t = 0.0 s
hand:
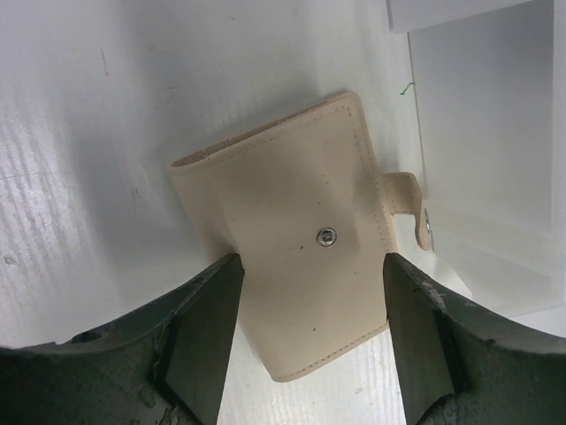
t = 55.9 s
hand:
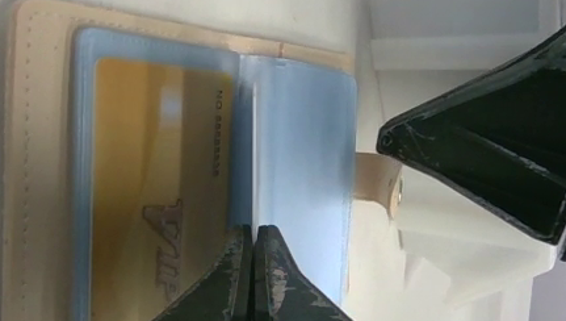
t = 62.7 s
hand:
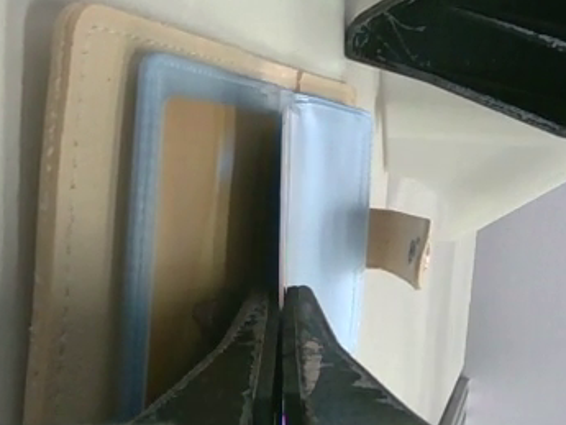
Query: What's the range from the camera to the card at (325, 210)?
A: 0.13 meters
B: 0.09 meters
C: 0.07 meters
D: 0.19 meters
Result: D: 0.19 meters
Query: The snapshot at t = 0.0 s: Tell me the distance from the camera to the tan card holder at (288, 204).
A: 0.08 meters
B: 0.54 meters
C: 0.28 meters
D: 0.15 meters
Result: D: 0.15 meters
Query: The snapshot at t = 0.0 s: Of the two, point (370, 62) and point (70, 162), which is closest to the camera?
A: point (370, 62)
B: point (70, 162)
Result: B: point (70, 162)
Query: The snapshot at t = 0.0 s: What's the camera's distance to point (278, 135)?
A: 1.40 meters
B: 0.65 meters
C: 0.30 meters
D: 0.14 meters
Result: D: 0.14 meters
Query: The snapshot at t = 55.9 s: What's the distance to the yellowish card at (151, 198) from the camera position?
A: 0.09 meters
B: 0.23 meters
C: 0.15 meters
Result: C: 0.15 meters
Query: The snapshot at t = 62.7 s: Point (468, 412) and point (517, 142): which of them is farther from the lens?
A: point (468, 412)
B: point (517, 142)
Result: A: point (468, 412)
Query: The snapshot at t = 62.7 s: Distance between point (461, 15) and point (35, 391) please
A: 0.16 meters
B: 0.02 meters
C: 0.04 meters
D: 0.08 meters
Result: A: 0.16 meters
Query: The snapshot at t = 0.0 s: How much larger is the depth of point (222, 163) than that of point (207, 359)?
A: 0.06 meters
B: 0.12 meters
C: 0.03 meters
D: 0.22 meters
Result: C: 0.03 meters
